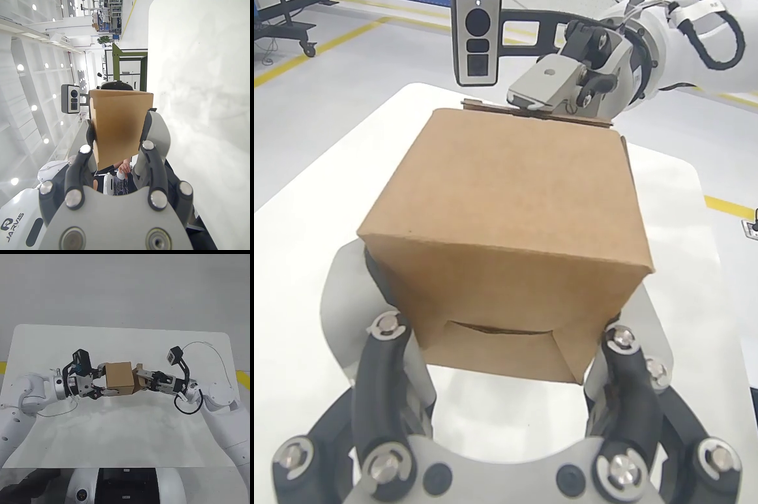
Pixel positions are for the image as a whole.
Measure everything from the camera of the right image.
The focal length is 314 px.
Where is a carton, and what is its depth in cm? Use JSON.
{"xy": [506, 204], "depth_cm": 9.0}
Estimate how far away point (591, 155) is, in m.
0.110
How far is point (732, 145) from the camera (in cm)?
196.1
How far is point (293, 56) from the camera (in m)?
1.998
